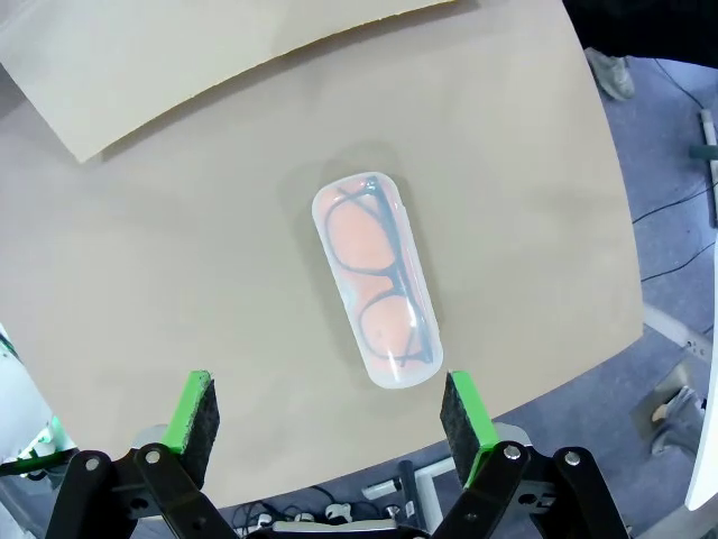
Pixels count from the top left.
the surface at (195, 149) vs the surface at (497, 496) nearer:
the surface at (497, 496)
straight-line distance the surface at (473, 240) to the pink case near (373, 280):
84 millimeters
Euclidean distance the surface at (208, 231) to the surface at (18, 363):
456 millimeters
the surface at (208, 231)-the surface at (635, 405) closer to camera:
the surface at (208, 231)
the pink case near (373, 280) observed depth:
305 millimeters
